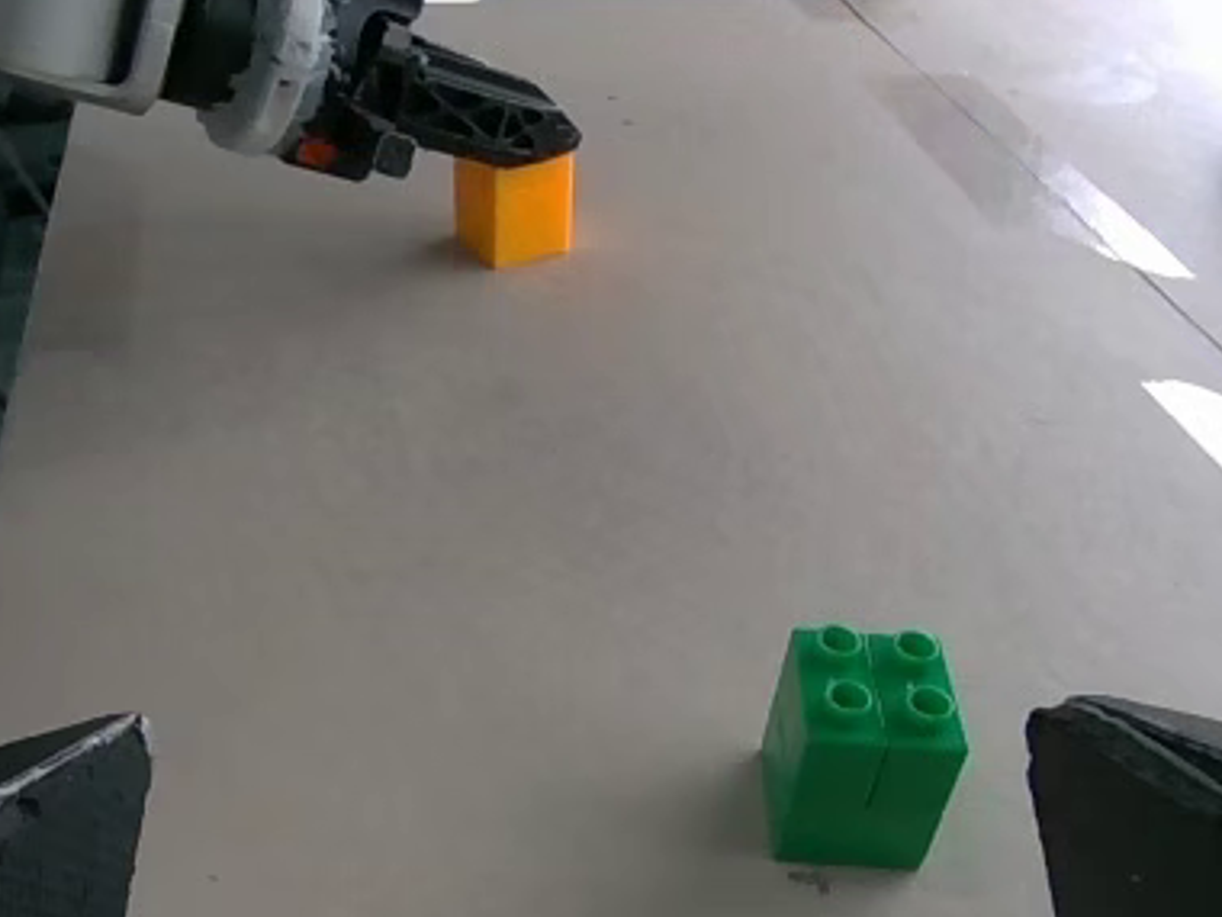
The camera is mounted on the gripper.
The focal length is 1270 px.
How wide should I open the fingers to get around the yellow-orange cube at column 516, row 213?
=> 3.8cm
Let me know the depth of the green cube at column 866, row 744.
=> 22.8cm
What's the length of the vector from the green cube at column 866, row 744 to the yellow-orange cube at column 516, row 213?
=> 25.6cm
